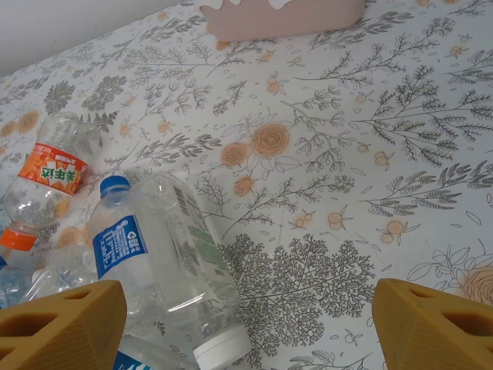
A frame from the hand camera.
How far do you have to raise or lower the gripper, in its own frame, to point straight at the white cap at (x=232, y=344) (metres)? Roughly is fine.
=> Down by 0.12 metres
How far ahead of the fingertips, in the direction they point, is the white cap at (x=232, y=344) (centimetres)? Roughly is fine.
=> About 7 centimetres
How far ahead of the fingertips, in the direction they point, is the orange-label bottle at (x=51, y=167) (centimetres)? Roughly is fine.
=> About 23 centimetres
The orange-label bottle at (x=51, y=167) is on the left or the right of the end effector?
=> Left
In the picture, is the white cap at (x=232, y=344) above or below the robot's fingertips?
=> Below
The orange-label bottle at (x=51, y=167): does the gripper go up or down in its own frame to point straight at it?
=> Down
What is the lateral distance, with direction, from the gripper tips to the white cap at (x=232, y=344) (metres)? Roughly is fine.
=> Left by 0.01 metres
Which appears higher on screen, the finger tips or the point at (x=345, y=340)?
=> The finger tips
